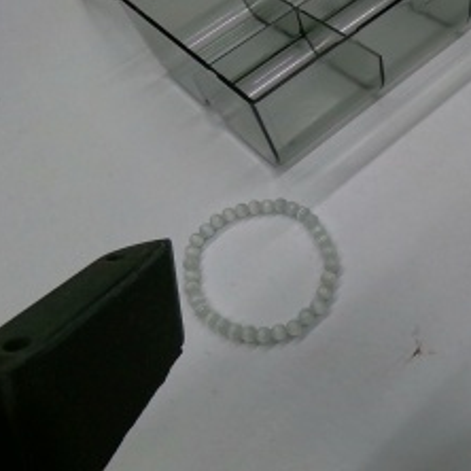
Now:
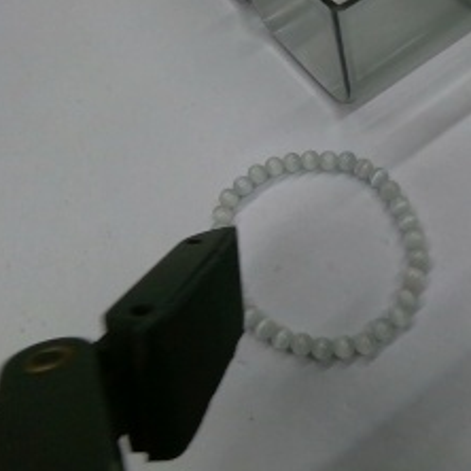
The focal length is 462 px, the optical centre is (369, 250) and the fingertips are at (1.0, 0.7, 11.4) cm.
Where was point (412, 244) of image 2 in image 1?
[327, 256]
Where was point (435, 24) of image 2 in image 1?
[341, 104]
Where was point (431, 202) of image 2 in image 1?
[343, 226]
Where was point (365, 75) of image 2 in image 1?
[285, 144]
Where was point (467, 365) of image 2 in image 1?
[370, 336]
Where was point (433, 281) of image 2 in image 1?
[345, 280]
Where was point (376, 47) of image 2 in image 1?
[292, 125]
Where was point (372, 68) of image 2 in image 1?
[288, 139]
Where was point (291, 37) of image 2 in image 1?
[239, 125]
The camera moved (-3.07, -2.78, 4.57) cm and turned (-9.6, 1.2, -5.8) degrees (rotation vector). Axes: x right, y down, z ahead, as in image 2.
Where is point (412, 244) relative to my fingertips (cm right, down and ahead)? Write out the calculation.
In image 1: (327, 256)
Lens distortion: small
Corrected for the turn = (327, 256) rotated by (9.6, -1.2, 5.8) degrees = (320, 173)
Shift in x = 320 - 412 = -92 px
Pixels from centre = 320 - 369 = -49 px
Depth = (focal length * move right - pixels from centre * move ahead) / shift = (462 * (-3.07) - (-49) * 4.57) / (-92) = (-1418.34 - (-223.93)) / (-92) = -1194.41 / (-92) = 13.0 cm
Right of the camera = (x - centre x) * depth / focal length = (412 - 369) * 13.0 / 462 = 1.2 cm
Down from the camera = (y - centre y) * depth / focal length = (244 - 250) * 13.0 / 462 = -0.2 cm
From the fingertips = (right, down, depth) - fingertips = (1.2, -0.2, 13.0) - (1.0, 0.7, 11.4) = (0.2, -0.9, 1.6) cm
Between the fingers? no
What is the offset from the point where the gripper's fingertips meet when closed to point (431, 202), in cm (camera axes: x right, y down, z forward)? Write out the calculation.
In image 1: (343, 226)
Lens distortion: small
Corrected for the turn = (343, 226) rotated by (9.6, -1.2, 5.8) degrees = (339, 144)
Shift in x = 339 - 431 = -92 px
Pixels from centre = 339 - 369 = -30 px
Depth = (focal length * move right - pixels from centre * move ahead) / shift = (462 * (-3.07) - (-30) * 4.57) / (-92) = (-1418.34 - (-137.1)) / (-92) = -1281.24 / (-92) = 13.9 cm
Right of the camera = (x - centre x) * depth / focal length = (431 - 369) * 13.9 / 462 = 1.9 cm
Down from the camera = (y - centre y) * depth / focal length = (202 - 250) * 13.9 / 462 = -1.4 cm
From the fingertips = (right, down, depth) - fingertips = (1.9, -1.4, 13.9) - (1.0, 0.7, 11.4) = (0.9, -2.1, 2.5) cm
Between the fingers? no
